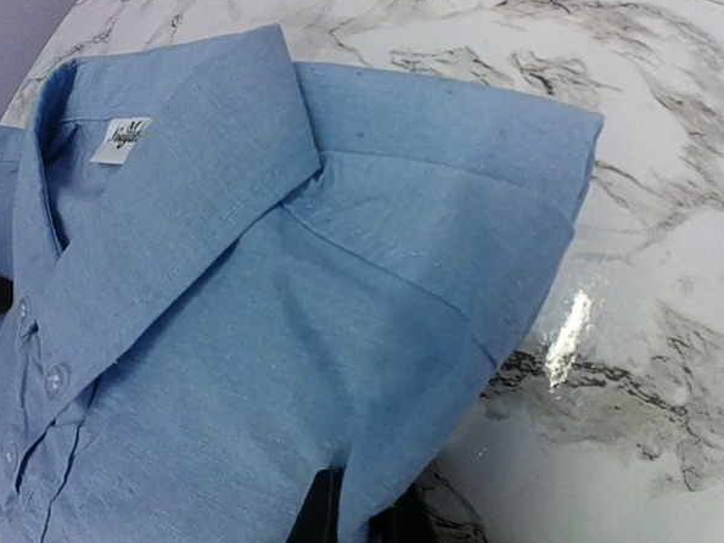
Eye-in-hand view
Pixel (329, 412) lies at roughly 4 in from the camera.
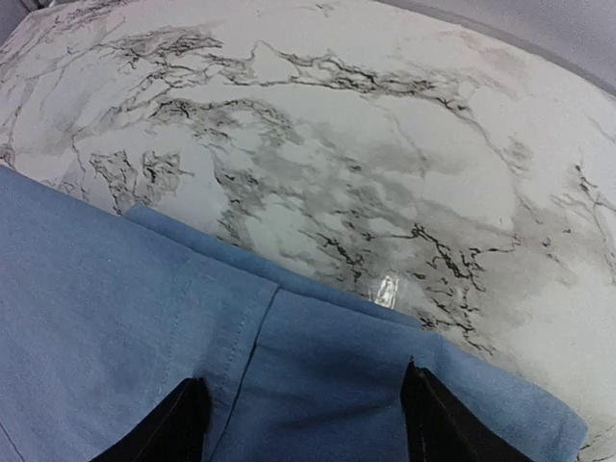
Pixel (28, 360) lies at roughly 4 in from the camera.
